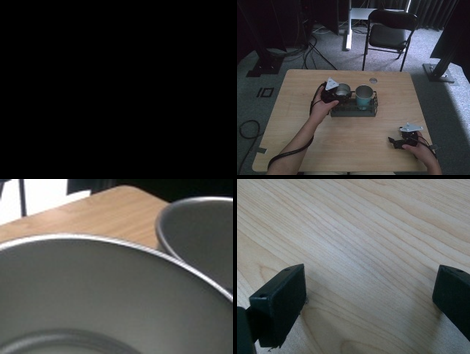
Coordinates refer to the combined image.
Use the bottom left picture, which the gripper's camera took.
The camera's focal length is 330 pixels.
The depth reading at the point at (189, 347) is 0.085 meters.
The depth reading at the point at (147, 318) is 0.090 meters.
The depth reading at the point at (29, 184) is 1.910 meters.
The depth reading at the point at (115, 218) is 0.486 meters.
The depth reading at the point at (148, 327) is 0.091 meters.
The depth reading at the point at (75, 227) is 0.445 meters.
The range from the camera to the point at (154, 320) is 0.089 meters.
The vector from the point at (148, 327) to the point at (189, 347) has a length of 0.011 meters.
